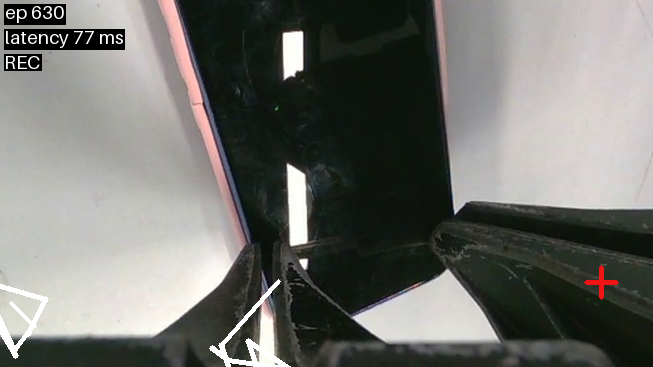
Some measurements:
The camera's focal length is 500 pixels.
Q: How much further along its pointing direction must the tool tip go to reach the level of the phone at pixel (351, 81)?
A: 0.031 m or so.
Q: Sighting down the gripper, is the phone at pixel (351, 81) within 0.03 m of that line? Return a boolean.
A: false
